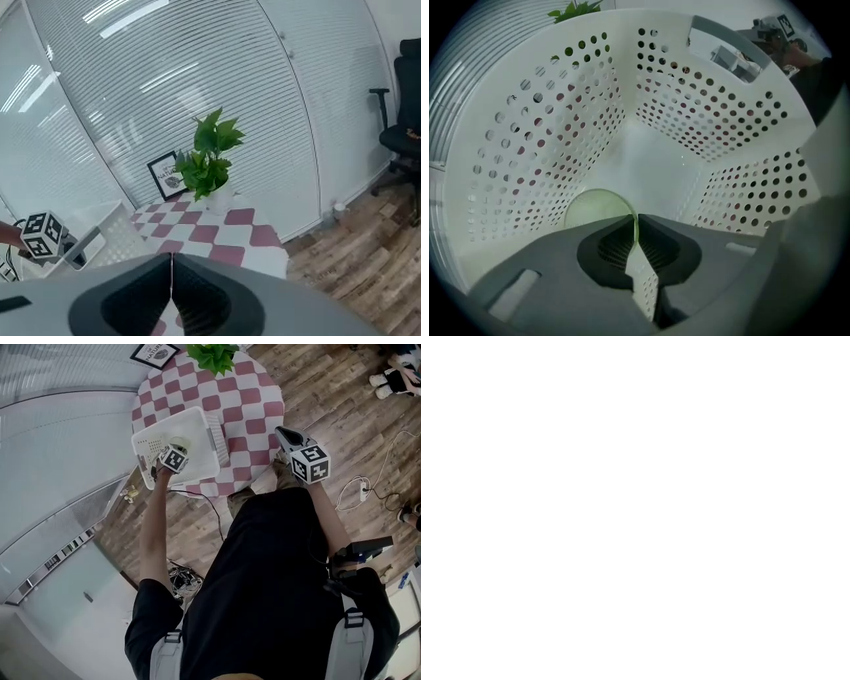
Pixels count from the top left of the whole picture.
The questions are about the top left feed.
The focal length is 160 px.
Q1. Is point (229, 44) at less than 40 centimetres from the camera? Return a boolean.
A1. false

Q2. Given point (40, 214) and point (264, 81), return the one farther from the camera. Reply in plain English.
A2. Farther: point (264, 81)

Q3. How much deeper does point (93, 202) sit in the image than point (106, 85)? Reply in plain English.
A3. Approximately 15.3 centimetres.

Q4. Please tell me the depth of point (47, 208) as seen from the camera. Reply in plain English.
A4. Roughly 70.8 centimetres.

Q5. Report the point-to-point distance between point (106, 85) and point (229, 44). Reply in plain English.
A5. It comes to 61.7 centimetres.

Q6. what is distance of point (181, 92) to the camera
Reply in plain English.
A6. Its depth is about 68.8 centimetres.

